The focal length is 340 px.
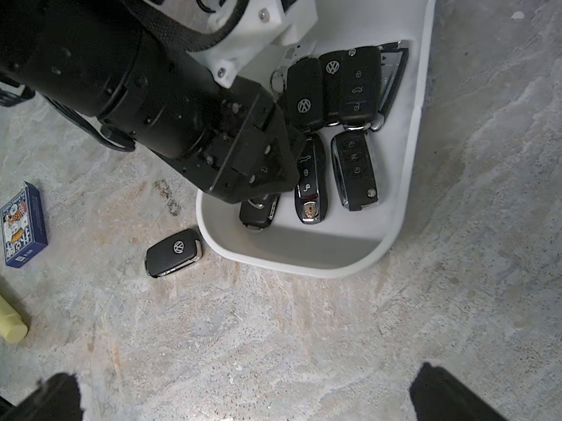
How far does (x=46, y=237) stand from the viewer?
440 millimetres

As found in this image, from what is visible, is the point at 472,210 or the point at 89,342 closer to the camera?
the point at 472,210

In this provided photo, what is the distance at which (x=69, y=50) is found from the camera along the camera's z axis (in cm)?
14.7

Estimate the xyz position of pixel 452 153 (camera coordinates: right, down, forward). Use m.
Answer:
(0.140, -0.043, 0.305)

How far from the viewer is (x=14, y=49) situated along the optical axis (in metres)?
0.135

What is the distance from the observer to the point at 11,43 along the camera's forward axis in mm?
134

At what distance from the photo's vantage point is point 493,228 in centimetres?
27.5

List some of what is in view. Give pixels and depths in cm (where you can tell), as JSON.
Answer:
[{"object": "table", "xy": [280, 386], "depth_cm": 27.9}, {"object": "loose fob", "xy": [173, 255], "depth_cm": 34.7}, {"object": "storage box", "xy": [412, 89]}]

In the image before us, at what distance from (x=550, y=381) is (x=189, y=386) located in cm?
27.6

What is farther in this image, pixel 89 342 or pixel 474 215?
pixel 89 342

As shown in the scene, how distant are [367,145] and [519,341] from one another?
176 millimetres

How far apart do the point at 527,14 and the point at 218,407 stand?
41.6cm

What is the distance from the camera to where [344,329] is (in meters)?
0.281

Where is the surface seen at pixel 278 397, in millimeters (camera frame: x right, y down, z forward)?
(-3, 148, 276)

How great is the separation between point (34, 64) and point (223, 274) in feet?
0.760

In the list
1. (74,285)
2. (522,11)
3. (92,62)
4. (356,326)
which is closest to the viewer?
(92,62)

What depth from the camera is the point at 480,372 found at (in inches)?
9.60

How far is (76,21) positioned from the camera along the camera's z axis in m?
0.146
